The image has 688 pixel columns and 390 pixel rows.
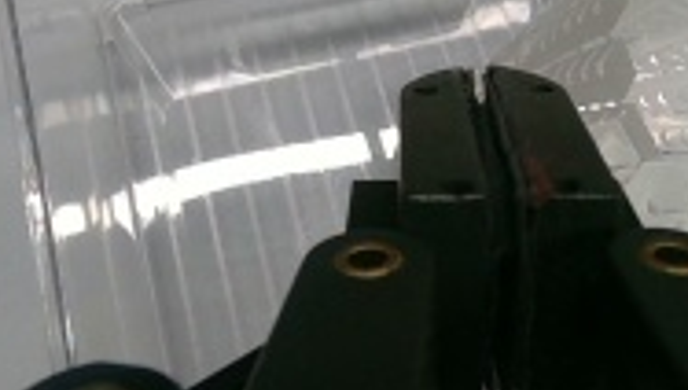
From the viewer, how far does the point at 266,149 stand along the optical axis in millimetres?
220

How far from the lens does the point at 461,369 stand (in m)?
0.090

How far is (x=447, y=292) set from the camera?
3.53 inches

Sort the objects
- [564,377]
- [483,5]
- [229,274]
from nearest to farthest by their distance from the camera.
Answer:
1. [564,377]
2. [229,274]
3. [483,5]

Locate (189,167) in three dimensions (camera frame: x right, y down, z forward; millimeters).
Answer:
(-40, -7, 218)

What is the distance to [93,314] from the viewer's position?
20.7 cm

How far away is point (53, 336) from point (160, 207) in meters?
0.040

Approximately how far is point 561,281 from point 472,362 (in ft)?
0.045

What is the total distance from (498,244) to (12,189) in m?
0.163

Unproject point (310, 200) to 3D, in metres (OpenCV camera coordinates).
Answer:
(-0.008, 0.001, 0.215)

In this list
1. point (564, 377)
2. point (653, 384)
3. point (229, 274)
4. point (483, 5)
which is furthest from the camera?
point (483, 5)

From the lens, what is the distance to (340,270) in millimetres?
80

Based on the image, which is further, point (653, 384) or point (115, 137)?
point (115, 137)

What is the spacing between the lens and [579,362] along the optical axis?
8.8 cm

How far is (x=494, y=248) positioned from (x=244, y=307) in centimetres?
12.5

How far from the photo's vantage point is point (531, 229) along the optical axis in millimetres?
87

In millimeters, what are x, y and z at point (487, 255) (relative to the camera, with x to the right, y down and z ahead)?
(16, 7, 90)

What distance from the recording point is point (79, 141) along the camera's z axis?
0.221 metres

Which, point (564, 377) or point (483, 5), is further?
point (483, 5)

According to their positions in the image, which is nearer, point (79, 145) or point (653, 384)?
point (653, 384)

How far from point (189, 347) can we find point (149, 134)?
2.30 inches

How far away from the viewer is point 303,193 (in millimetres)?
216
